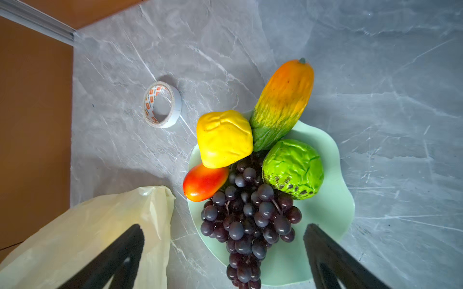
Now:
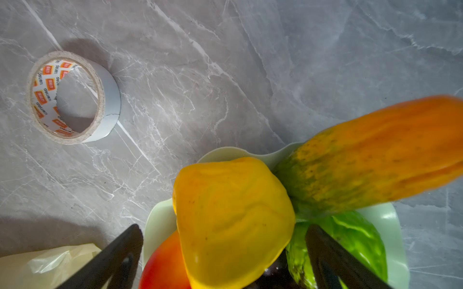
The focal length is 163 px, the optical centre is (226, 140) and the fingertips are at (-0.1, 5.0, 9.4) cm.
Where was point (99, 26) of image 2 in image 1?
[173, 67]
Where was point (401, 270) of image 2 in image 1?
[340, 183]
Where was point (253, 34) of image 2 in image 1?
[251, 53]
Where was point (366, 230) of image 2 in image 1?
[302, 147]
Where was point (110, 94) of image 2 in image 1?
[177, 99]
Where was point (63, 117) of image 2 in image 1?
[155, 116]
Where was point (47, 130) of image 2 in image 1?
[148, 121]
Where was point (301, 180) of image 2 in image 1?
[254, 116]
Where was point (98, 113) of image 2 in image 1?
[171, 110]
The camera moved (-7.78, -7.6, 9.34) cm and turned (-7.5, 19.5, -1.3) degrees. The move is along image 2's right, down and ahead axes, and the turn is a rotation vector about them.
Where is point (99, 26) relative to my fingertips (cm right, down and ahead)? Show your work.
Match in image 1: (173, 67)
Lens distortion: small
Without the rotation = (173, 67) rotated by (7.5, -19.5, 1.3) degrees = (95, 18)
Disparity in y = 18 − 26 = -8 px, too small to triangulate
Depth by eye ≈ 18.9 cm
Right of the camera ≈ -14.7 cm
Down from the camera ≈ -12.4 cm
Offset = (right, down, depth) − fingertips = (-14.7, -12.4, 18.9) − (-0.1, 5.0, 9.4) = (-14.6, -17.4, 9.5) cm
Would the fingertips close on that exact spot? no
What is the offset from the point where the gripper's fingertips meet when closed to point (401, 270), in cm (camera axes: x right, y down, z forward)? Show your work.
Match in image 1: (340, 183)
Lens distortion: small
Without the rotation = (340, 183) rotated by (7.5, -19.5, 1.3) degrees = (269, 158)
Disparity in x = 269 − 401 = -132 px
Pixels from centre = 269 − 226 = 43 px
Depth = (focal length × move right − pixels from centre × move ahead) / disparity = (163 × (-7.78) − 43 × 9.34) / (-132) = (-1268.14 − 401.62) / (-132) = -1669.76 / (-132) = 12.6 cm
Right of the camera ≈ 13.6 cm
Down from the camera ≈ 9.5 cm
Offset = (right, down, depth) − fingertips = (13.6, 9.5, 12.6) − (-0.1, 5.0, 9.4) = (13.7, 4.5, 3.2) cm
Would the fingertips close on that exact spot? no
